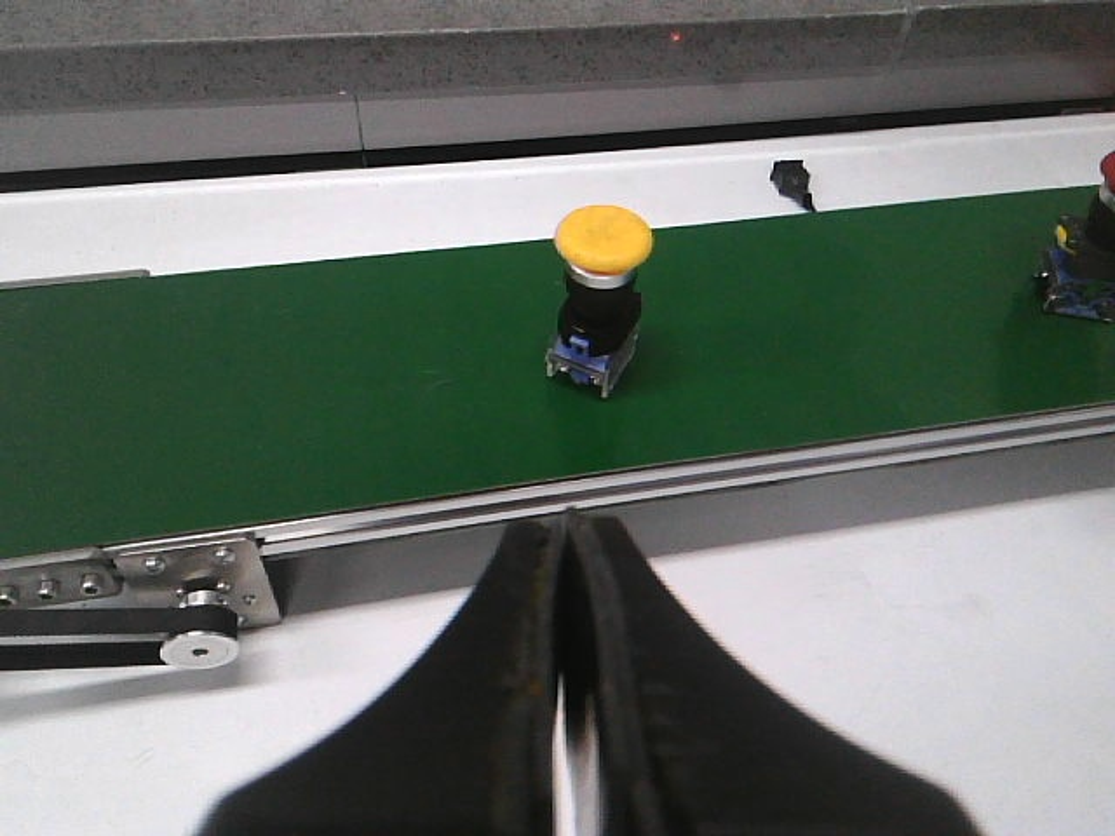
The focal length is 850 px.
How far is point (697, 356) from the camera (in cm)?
38.5
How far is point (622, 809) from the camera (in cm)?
6.6
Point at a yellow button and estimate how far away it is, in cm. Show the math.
Location: (601, 239)
Opposite edges: (554, 240), (652, 240)
Span in pixels = 652 - 554 = 98 px
Actual span ≈ 3.6 cm
Distance = focal length * actual span / span in pixels = 850 * 3.6 / 98 = 31.2 cm
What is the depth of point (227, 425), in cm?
35.0
